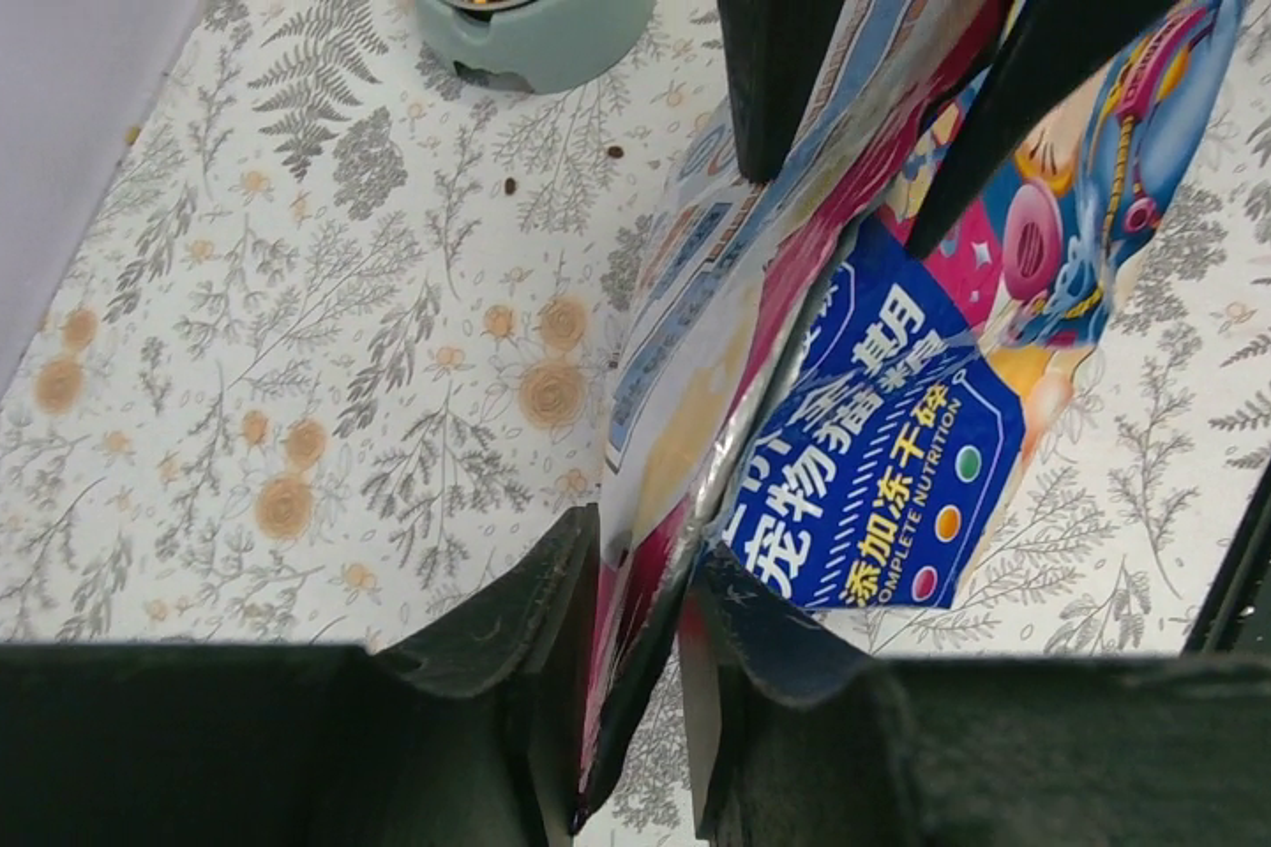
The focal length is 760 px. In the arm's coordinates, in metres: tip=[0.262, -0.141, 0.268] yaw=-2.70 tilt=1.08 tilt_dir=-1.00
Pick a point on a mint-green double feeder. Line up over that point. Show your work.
Mint-green double feeder: pixel (549, 43)
Where the gripper would land: (633, 526)
Error right in the image: about -0.105 m
Error up in the image: about 0.288 m
Image right, in the arm's axes = (cos(yaw), sin(yaw)) = (cos(-2.70), sin(-2.70)) = (-0.904, -0.427)
Image up, in the arm's axes = (-sin(yaw), cos(yaw)) = (0.427, -0.904)
Move = error right * image right + error up * image up = -0.105 * (-0.904, -0.427) + 0.288 * (0.427, -0.904) = (0.218, -0.216) m
Goal = tip + move = (0.262, -0.141) + (0.218, -0.216) = (0.480, -0.357) m
Distance to move = sqrt(0.218^2 + (-0.216)^2) = 0.307 m
Already lined up (within 0.02 m)? 0.307 >= 0.02, so no
